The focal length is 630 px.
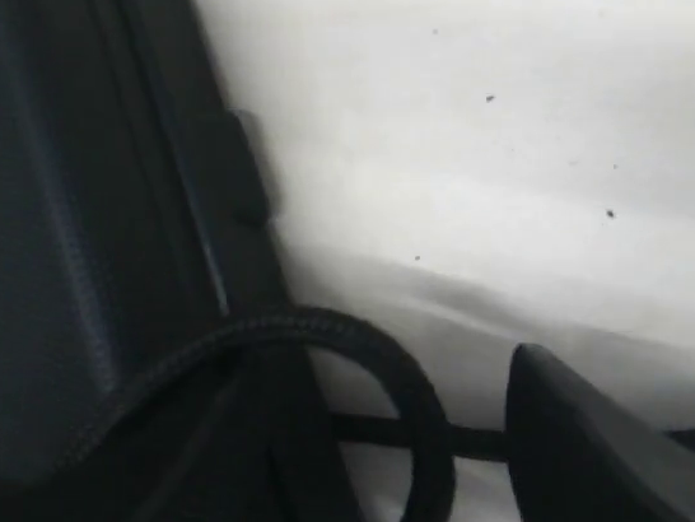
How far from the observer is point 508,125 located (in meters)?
0.132

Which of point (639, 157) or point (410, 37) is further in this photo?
point (410, 37)

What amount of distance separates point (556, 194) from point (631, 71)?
27 mm

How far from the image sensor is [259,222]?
0.151 m

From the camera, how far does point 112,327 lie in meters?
0.111

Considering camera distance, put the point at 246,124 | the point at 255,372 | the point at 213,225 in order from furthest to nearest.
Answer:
the point at 246,124
the point at 213,225
the point at 255,372

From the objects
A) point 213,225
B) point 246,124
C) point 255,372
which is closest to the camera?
point 255,372

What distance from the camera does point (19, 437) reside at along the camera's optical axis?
127mm

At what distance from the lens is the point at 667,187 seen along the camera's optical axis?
118 millimetres

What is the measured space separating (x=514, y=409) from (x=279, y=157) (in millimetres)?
87

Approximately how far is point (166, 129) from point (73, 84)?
0.064 ft

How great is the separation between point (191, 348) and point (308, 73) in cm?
8.4

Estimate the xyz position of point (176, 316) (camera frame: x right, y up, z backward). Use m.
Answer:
(-0.032, -0.010, -0.118)

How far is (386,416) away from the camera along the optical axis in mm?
153

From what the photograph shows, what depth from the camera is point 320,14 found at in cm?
15.3

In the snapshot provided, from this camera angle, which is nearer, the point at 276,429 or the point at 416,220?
the point at 276,429

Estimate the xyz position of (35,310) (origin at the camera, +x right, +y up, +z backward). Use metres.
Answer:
(-0.058, -0.009, -0.120)

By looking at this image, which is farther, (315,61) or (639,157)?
(315,61)

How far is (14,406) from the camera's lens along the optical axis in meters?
0.126

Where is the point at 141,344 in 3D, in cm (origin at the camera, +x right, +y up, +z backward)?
(-3.6, -1.4, -11.1)

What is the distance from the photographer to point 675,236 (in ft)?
0.386

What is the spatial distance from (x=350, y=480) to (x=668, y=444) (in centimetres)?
9.4
